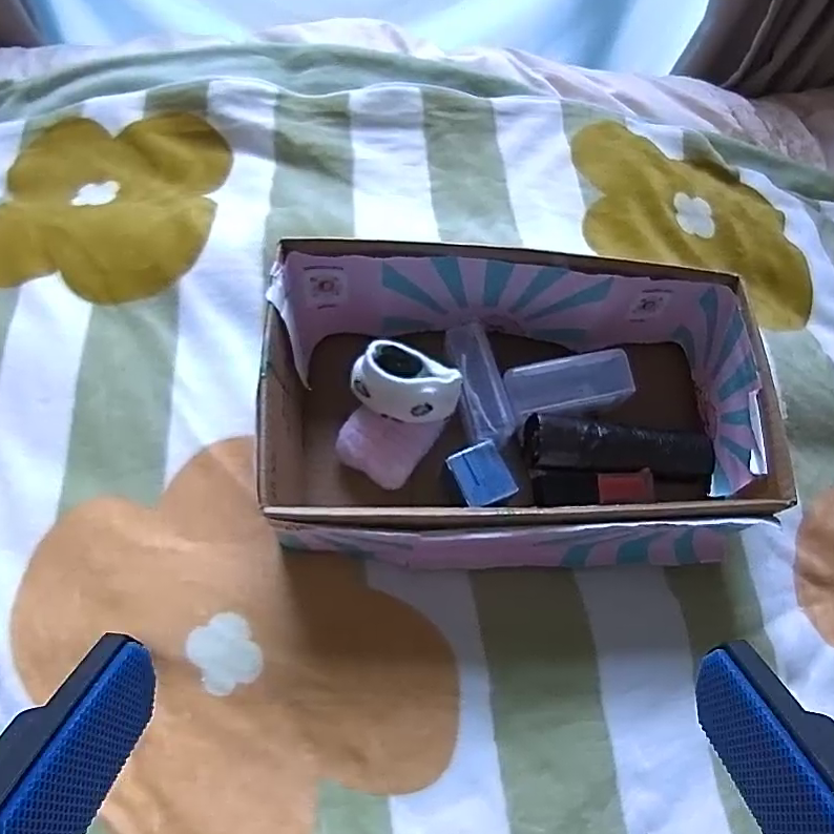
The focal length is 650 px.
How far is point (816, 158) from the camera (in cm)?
69.8
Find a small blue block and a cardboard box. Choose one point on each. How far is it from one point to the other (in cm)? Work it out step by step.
Small blue block: pixel (482, 477), depth: about 41.0 cm
Cardboard box: pixel (687, 335), depth: about 47.4 cm
Difference in the image plane: about 20.1 cm
Depth difference = 47.4 - 41.0 = 6.4 cm
Distance = sqrt(difference in the image plane^2 + depth difference^2) = sqrt(20.1^2 + 6.4^2) = 21.1 cm
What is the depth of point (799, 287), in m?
0.542
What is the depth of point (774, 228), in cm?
56.6
